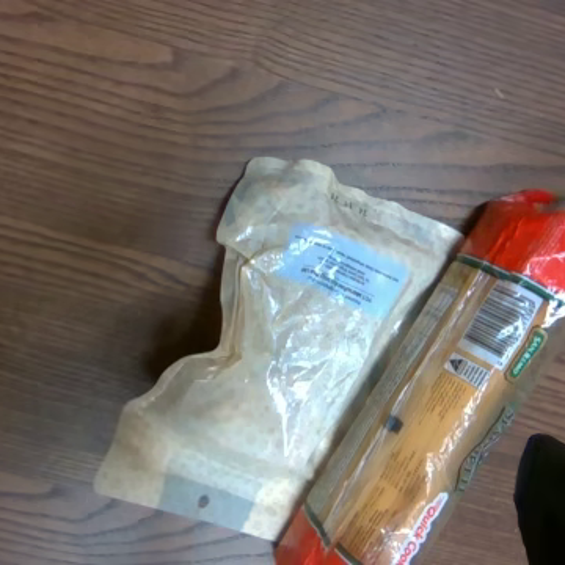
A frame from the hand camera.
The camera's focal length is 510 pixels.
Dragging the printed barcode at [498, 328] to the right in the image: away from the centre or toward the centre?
away from the centre
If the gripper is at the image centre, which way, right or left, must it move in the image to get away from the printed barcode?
left
